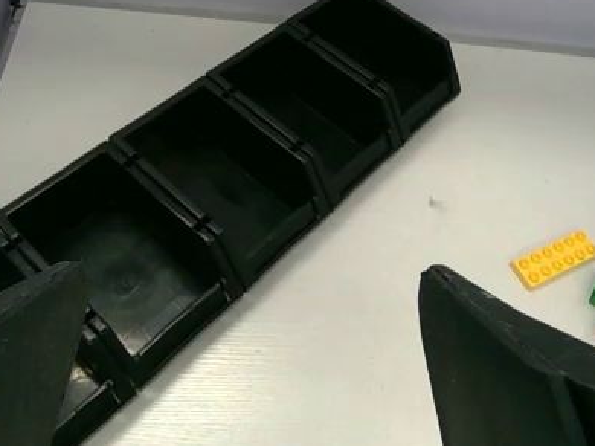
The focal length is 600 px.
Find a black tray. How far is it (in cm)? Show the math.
Pixel: (304, 92)
Opposite edges: (257, 43), (374, 165)
Size in the image = √((374 − 257)² + (165 − 43)²) = 169 px
Physical size ≈ 17.5 cm
Depth = focal length × physical size ÷ size in the image = 600 × 17.5 ÷ 169 = 62.1 cm
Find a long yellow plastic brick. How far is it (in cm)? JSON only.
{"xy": [572, 251], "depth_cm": 60.7}
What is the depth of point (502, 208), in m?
0.635
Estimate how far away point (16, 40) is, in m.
0.695
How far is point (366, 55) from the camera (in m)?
0.722
